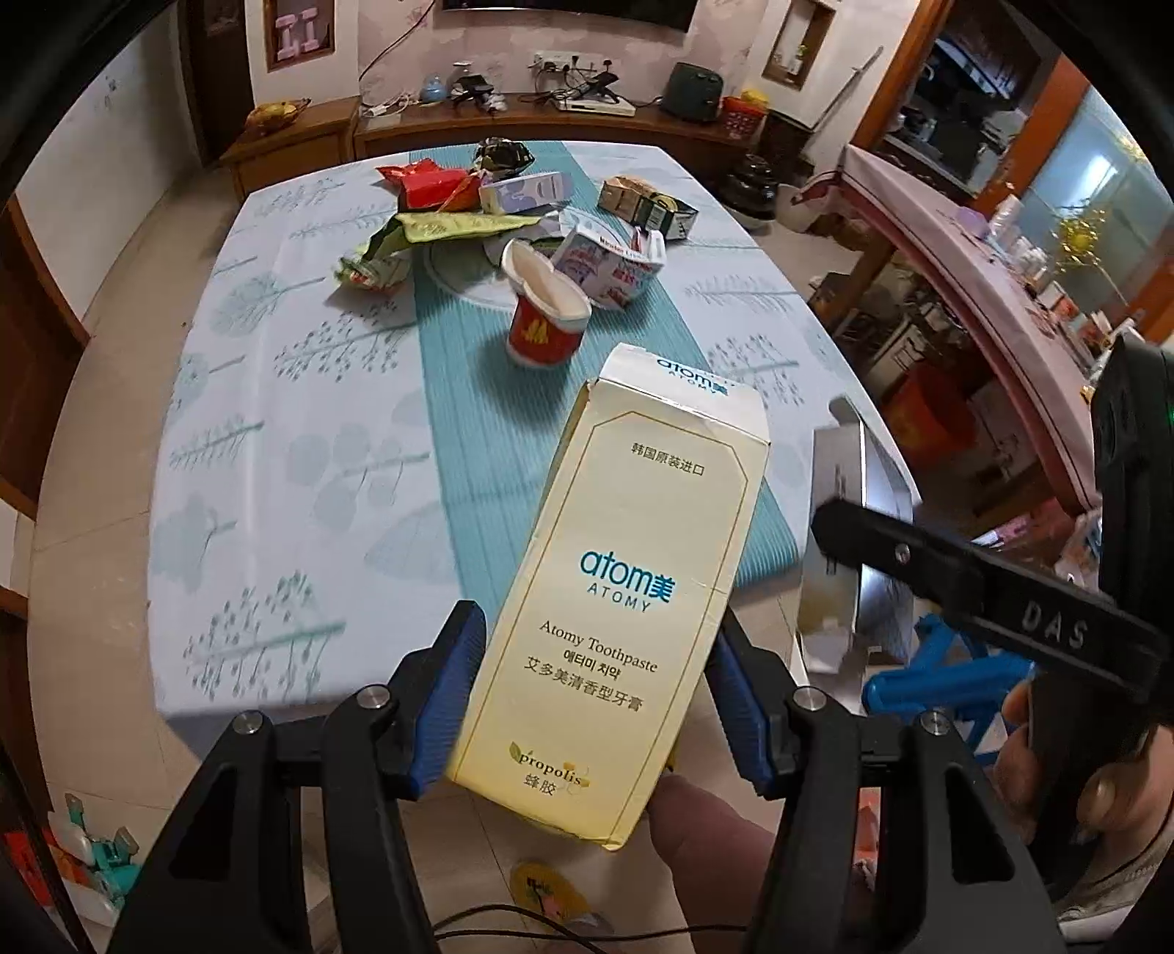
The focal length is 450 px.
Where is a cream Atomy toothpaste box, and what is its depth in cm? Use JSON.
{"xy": [613, 607], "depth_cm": 9.6}
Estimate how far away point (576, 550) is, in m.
0.099
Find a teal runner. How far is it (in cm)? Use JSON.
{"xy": [495, 415], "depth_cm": 30.1}
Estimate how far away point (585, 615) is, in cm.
9.6
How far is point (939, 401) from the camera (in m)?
1.084
